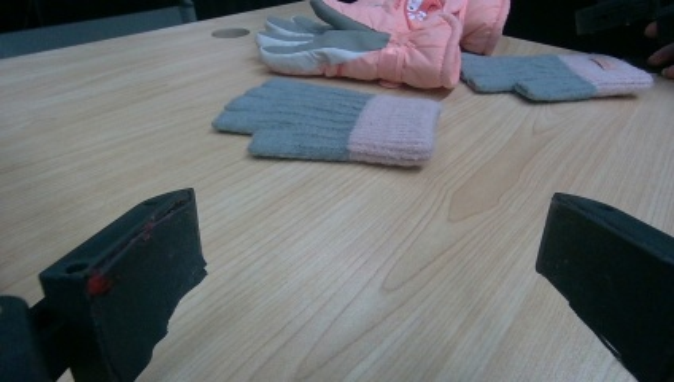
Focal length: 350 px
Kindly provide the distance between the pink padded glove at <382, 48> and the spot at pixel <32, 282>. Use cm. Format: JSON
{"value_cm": 28.5}
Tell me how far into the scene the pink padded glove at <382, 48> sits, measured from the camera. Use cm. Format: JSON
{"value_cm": 30.3}
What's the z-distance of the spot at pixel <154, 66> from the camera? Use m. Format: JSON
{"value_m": 0.359}
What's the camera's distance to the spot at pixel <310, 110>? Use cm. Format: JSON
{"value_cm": 25.7}
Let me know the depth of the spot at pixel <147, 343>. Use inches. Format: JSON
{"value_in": 2.6}
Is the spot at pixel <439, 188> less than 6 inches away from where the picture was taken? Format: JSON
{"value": false}
